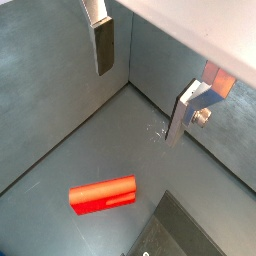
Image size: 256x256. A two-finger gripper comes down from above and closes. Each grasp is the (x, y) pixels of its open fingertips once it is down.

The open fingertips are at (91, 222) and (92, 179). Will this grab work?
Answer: Yes

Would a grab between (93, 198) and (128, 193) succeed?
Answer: No

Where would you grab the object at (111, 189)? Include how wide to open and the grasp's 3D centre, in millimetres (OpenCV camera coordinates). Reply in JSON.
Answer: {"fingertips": [[104, 180], [105, 216]], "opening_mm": 45, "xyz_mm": [-34, 84, 258]}

